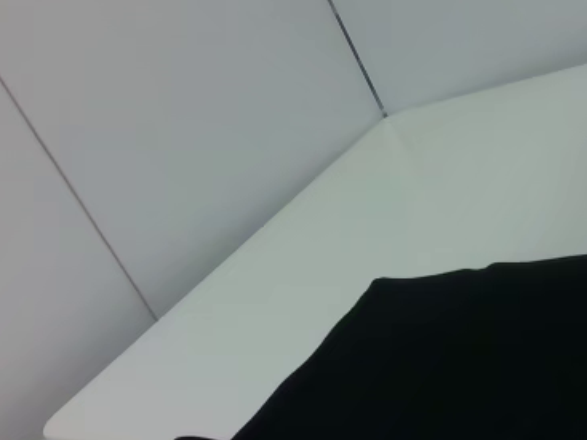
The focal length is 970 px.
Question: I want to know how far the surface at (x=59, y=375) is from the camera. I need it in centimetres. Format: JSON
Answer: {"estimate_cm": 94.3}

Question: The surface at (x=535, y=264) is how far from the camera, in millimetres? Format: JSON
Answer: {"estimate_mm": 666}

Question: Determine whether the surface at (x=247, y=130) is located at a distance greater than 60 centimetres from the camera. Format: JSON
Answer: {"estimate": true}

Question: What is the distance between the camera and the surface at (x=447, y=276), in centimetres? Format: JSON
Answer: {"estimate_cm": 72.1}

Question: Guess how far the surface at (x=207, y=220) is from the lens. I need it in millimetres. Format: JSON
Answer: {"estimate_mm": 1046}

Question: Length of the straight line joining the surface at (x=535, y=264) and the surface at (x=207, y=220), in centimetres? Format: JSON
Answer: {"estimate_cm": 46.2}

